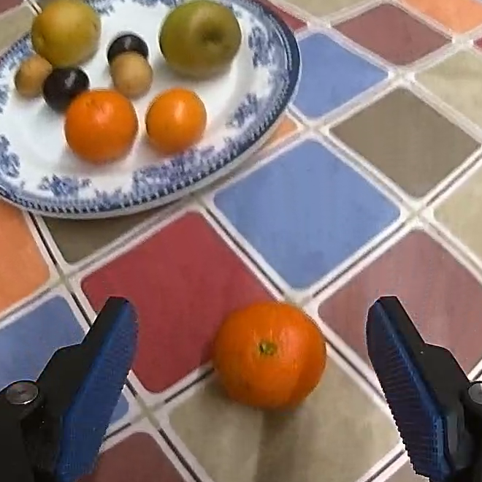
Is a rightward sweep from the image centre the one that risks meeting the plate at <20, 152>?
no
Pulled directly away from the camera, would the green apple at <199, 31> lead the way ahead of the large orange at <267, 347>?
yes
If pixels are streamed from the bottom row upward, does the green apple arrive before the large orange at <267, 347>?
no
